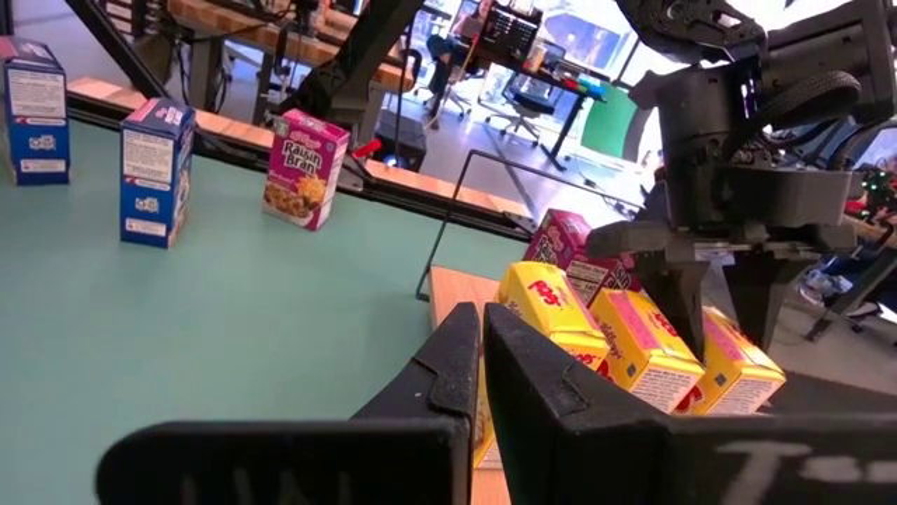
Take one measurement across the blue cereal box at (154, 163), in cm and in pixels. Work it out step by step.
Physical size ≈ 13.6 cm
Edges: (147, 244), (161, 99)
Apparent size = √((161 − 147)² + (244 − 99)²) = 146 px
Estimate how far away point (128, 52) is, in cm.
53.7
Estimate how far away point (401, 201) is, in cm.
69.1
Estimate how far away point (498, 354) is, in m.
0.086
